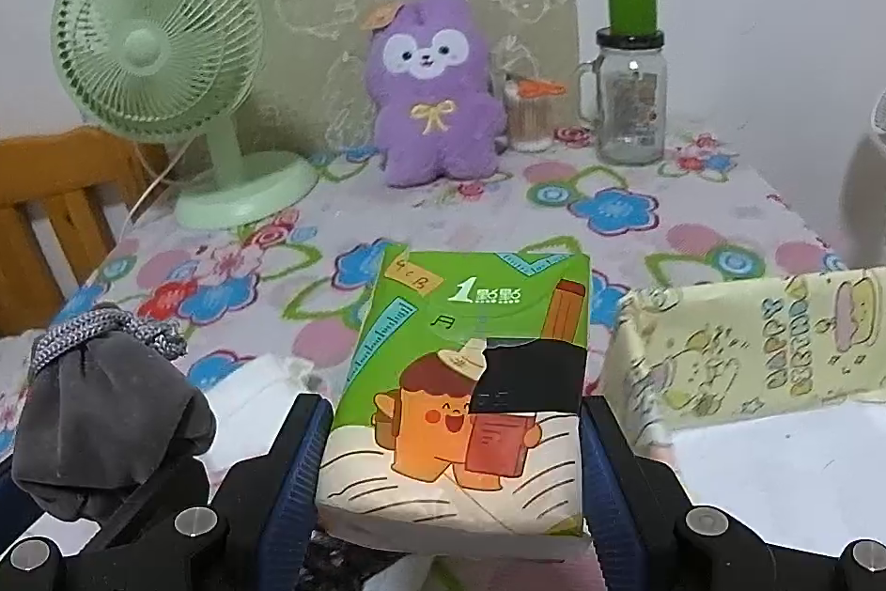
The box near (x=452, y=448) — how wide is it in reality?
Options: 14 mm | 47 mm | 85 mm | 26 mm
47 mm
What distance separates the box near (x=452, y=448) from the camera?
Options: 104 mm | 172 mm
104 mm
